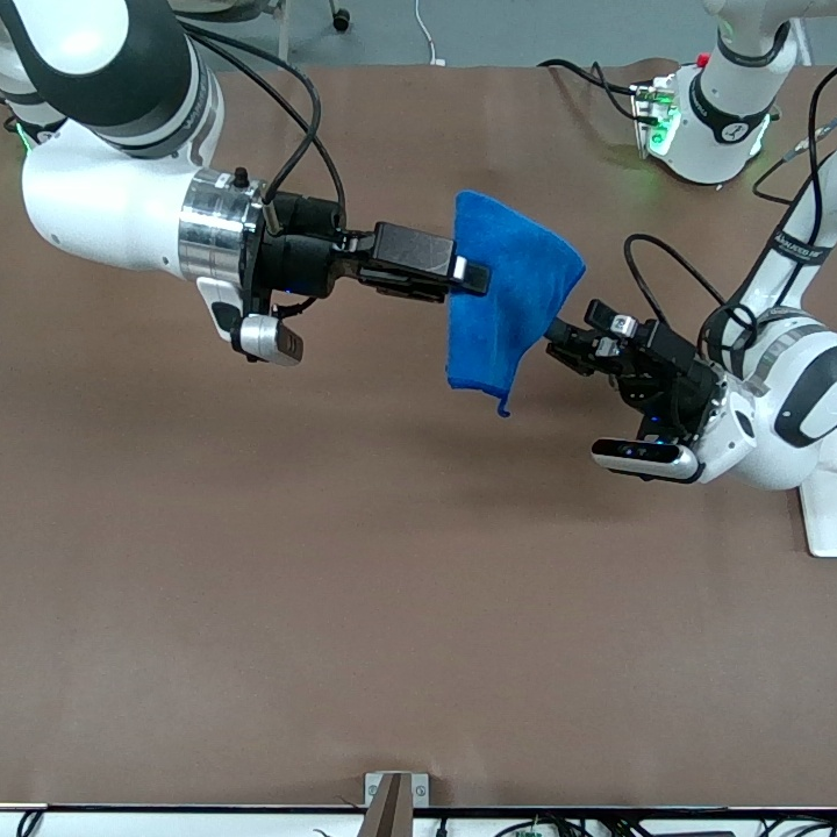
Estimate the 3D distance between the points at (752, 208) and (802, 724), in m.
0.801
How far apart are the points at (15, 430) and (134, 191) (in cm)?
74.5
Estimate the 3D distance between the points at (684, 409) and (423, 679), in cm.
51.7
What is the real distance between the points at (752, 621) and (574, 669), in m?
0.254
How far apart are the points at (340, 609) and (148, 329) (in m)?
0.543
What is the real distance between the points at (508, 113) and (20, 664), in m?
1.169
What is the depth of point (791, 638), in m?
1.026
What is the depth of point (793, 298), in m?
0.821
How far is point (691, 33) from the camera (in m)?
2.467
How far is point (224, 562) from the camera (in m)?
1.081
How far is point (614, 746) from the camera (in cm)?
98.1
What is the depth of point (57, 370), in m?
1.185
